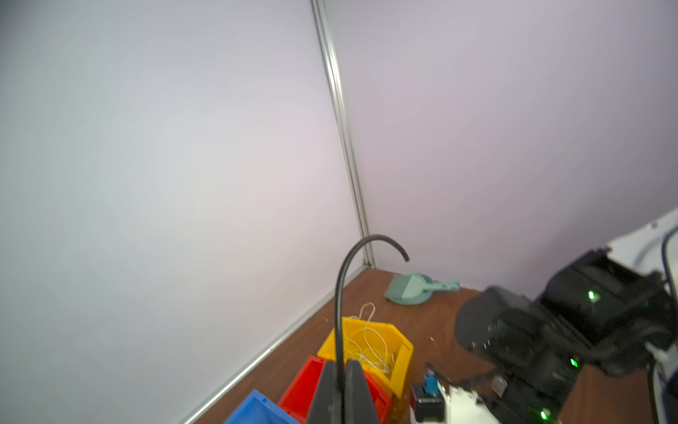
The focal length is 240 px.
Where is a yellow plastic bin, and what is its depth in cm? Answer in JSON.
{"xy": [396, 346], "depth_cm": 54.2}
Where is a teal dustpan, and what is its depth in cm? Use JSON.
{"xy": [410, 289], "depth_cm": 71.6}
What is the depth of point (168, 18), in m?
0.48
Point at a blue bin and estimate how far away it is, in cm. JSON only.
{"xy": [257, 411], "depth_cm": 43.4}
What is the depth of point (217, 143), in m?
0.56
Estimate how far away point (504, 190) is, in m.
0.58
